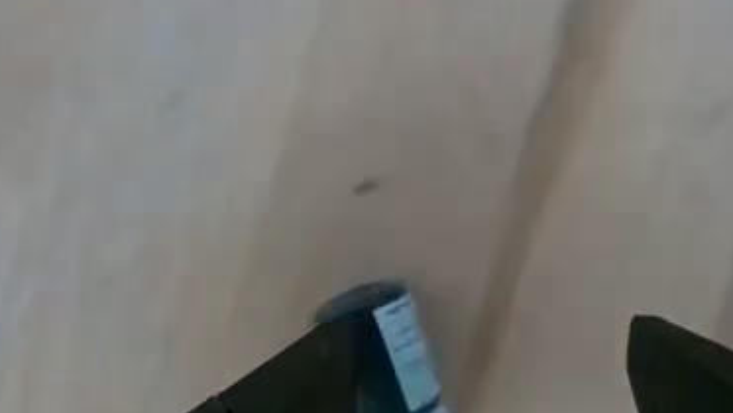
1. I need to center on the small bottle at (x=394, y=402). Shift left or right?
left
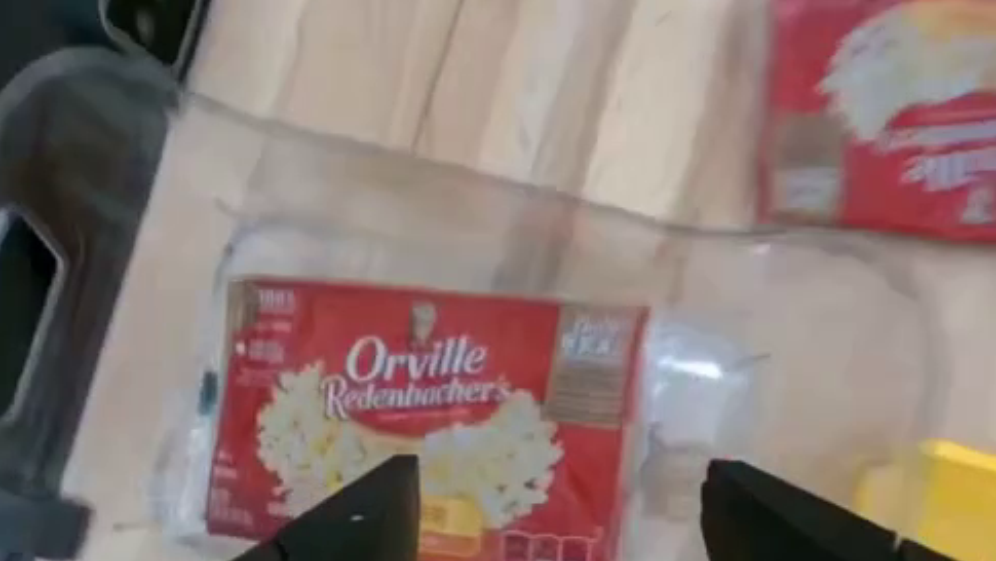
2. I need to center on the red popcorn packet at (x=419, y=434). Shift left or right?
left
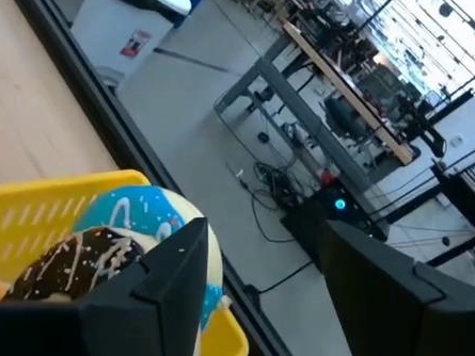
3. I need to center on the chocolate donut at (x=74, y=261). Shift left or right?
left
